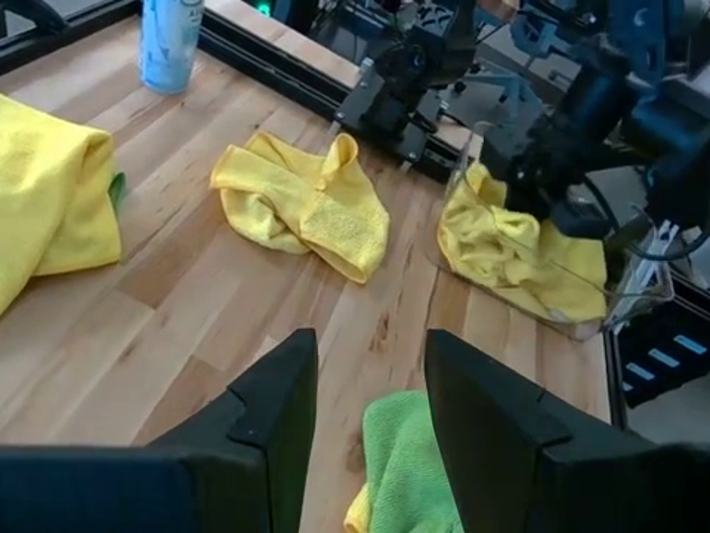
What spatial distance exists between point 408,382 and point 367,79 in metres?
0.464

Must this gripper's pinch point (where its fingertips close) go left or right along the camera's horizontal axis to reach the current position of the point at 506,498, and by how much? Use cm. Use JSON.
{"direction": "right", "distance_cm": 1.7}

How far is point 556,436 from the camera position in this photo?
0.063 metres

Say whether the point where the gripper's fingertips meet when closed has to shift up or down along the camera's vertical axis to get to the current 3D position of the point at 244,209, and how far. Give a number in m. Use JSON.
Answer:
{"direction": "up", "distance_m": 0.076}

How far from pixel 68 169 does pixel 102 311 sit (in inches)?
4.34

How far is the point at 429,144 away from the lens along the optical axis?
2.291ft

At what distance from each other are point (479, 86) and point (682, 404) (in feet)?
7.288

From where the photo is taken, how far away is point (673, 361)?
2.430ft

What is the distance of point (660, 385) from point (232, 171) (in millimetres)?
735

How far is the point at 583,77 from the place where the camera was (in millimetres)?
461

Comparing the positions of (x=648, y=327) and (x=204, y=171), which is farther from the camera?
(x=648, y=327)

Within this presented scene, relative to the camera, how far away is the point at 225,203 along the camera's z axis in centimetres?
47.5

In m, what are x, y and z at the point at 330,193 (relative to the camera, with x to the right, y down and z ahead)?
(-0.028, -0.081, 0.531)

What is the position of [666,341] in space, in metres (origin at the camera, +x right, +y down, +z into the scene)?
(0.459, 0.110, 0.722)

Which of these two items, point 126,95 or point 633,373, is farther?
point 633,373

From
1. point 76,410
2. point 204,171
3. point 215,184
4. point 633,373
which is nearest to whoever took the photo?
point 76,410

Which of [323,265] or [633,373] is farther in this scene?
[633,373]

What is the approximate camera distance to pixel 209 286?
0.418m

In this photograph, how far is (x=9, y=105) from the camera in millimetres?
365

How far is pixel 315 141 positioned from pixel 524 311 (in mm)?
331

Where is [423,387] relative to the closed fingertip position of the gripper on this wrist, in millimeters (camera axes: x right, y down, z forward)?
(58, 91, 335)

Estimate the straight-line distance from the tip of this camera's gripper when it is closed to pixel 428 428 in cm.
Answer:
28.1

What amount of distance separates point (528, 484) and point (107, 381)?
34.1 centimetres

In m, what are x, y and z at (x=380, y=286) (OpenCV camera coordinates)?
(0.026, 0.021, 0.502)

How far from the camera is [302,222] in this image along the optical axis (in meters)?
0.480

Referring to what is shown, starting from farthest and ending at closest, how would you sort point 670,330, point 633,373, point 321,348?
point 633,373
point 670,330
point 321,348

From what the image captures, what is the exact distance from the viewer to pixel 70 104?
0.482 meters
